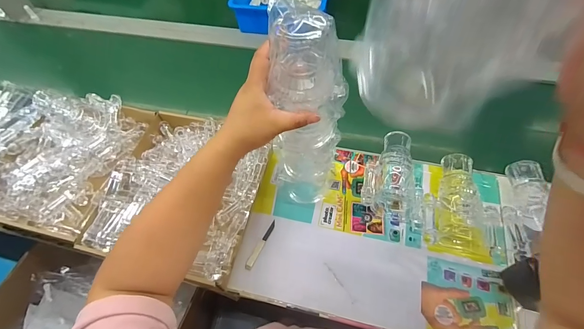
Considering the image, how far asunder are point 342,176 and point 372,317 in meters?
0.263

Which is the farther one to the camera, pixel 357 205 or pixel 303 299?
pixel 357 205

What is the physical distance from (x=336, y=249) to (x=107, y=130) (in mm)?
544

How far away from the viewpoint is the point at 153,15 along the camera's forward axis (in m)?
1.409

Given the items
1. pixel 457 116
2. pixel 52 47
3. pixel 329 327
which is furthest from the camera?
pixel 52 47

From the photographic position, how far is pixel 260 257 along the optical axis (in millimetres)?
541

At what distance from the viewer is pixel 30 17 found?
40.21 inches

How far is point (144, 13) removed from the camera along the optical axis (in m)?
1.395

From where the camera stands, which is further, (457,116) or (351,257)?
(351,257)

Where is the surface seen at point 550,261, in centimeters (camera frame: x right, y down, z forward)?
(21.5, 8.0, 24.5)

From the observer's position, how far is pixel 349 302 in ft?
1.624

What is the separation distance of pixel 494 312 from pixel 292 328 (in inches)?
13.66

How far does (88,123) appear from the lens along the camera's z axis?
0.636 metres

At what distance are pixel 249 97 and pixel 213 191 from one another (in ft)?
0.377

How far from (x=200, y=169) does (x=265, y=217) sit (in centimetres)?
27.6

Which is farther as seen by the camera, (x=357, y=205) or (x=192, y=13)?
(x=192, y=13)

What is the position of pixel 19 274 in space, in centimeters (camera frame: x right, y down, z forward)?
(-62.3, 25.0, 67.3)

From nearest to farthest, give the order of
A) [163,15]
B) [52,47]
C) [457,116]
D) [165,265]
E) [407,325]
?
[457,116], [165,265], [407,325], [52,47], [163,15]

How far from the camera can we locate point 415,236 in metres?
0.545

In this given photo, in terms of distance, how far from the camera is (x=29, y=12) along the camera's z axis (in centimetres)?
101.0

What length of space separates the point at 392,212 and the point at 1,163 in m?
0.796

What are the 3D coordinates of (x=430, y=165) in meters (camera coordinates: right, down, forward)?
(0.294, 0.001, 0.624)

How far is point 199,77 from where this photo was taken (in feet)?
3.538
